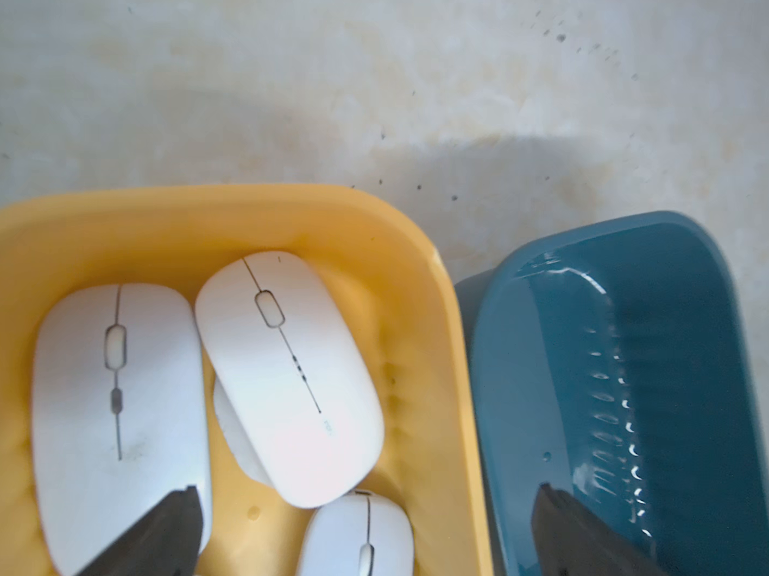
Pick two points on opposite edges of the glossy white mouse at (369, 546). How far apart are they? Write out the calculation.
True size ~ 5.1 cm
Edges: (302, 546), (413, 546)
Apparent size = 413 - 302 = 111 px
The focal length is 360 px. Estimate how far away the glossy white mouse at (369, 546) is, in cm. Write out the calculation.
Depth = focal length * true size / apparent size = 360 * 5.1 / 111 = 16.5 cm
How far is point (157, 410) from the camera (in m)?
0.131
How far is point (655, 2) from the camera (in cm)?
26.9
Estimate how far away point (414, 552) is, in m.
0.168
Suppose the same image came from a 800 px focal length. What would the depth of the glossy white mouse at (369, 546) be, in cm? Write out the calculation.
Depth = focal length * true size / apparent size = 800 * 5.1 / 111 = 36.8 cm
